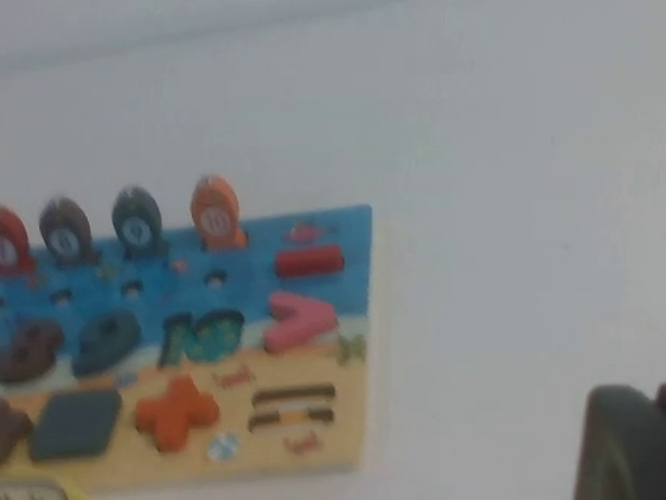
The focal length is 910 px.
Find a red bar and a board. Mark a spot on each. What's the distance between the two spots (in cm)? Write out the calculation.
Red bar: pixel (313, 260), depth ≈ 43.2 cm
Board: pixel (145, 357), depth ≈ 40.8 cm
Gap in the image plane ≈ 8.7 cm
Depth gap = 43.2 − 40.8 = 2.4 cm
Total distance = √(gap in the image plane² + depth gap²) = √(8.7² + 2.4²) = 9.0 cm
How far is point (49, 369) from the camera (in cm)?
41.2
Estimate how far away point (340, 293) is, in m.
0.417
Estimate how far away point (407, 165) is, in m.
0.505
